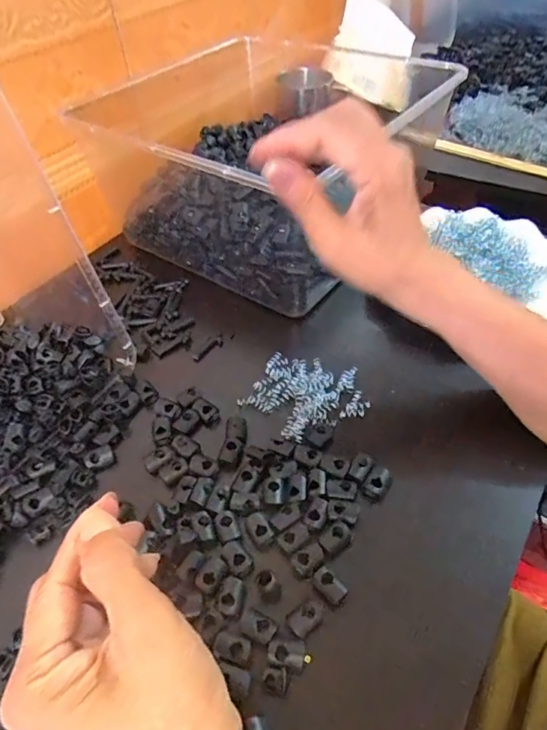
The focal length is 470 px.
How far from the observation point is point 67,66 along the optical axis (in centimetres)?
44.4

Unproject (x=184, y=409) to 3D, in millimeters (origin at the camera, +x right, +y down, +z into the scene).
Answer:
(-71, 35, 372)

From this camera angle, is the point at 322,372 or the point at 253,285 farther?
the point at 253,285

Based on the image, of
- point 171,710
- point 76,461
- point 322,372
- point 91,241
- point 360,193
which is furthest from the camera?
point 91,241

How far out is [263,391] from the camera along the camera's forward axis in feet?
1.255

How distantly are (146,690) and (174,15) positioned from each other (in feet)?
2.067

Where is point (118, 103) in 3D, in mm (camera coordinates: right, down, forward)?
(-165, -277, 494)

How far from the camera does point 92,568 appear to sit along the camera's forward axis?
0.627 feet

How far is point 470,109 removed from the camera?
689 millimetres

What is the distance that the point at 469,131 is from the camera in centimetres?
66.2

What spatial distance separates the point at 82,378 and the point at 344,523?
0.234m

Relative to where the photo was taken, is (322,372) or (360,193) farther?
(322,372)

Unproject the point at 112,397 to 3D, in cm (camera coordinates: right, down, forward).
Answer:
(-13.2, 2.7, 38.1)

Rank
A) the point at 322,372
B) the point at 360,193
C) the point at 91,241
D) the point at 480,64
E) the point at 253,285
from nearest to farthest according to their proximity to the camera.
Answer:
the point at 360,193, the point at 322,372, the point at 253,285, the point at 91,241, the point at 480,64

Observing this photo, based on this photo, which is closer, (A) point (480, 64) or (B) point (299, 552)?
(B) point (299, 552)

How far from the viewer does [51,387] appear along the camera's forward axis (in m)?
0.373

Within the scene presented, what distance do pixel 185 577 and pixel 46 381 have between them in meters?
0.196

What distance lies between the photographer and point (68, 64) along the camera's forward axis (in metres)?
0.443

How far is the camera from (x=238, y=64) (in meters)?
0.601

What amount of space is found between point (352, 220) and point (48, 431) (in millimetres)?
268

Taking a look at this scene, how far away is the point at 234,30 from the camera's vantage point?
1.948 feet

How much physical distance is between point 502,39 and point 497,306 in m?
0.781

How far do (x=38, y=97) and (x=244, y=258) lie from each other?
0.827 feet
